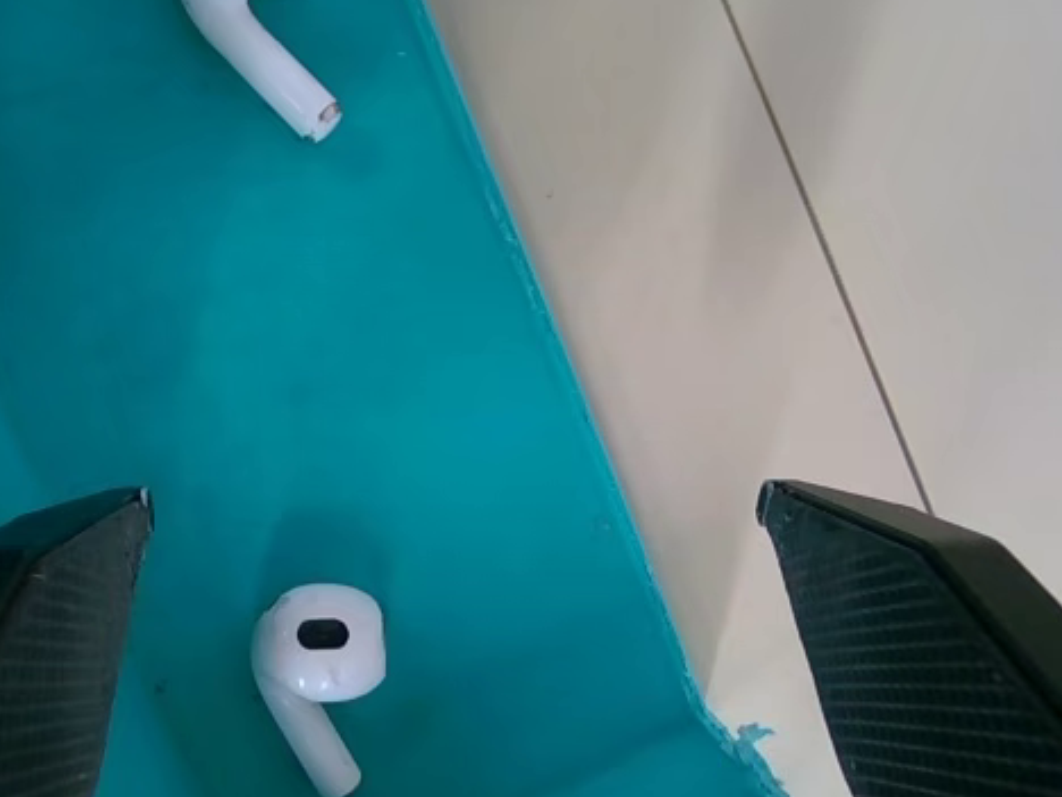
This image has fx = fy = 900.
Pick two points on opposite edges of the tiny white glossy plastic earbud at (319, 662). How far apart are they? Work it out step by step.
Physical size ≈ 4.5 cm
Edge pixels: (319, 584), (319, 791)
Size in the image = 791 - 584 = 207 px
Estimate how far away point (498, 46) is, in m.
0.184
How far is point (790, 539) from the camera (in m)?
0.097
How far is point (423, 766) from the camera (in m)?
0.202
